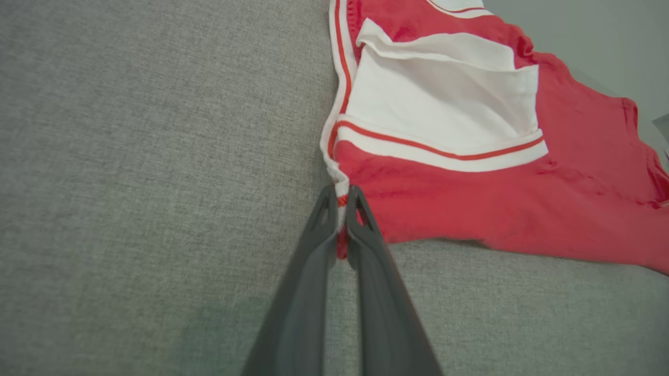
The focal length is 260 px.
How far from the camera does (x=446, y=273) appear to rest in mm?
135

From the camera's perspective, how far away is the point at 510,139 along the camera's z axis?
176mm

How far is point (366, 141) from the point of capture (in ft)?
0.446

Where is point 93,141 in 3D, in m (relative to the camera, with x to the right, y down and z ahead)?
(-0.099, -0.016, 0.101)

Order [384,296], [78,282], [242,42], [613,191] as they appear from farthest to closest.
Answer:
[613,191] → [242,42] → [78,282] → [384,296]

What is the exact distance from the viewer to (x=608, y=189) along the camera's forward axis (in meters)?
0.216

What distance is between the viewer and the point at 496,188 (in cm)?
16.3

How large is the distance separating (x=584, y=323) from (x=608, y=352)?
3.6 cm

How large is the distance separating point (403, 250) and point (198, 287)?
0.096 m

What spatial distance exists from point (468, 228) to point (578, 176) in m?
0.143

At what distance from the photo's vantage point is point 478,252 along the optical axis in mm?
148

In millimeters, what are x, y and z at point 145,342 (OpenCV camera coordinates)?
(-68, 59, 88)

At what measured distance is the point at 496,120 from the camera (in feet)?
0.570

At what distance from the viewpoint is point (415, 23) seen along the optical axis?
20.1cm

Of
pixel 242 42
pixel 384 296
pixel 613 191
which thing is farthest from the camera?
pixel 613 191

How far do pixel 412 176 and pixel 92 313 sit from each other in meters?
0.149

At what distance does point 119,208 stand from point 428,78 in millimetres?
180

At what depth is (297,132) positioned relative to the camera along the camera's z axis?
0.435ft

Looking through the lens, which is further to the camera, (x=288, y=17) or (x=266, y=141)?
(x=288, y=17)

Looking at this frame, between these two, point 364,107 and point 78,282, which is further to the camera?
point 364,107

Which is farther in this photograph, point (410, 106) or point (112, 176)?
point (410, 106)

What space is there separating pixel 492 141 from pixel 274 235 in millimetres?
158

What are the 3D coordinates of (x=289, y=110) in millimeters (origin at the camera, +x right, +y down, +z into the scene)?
(-24, -37, 136)
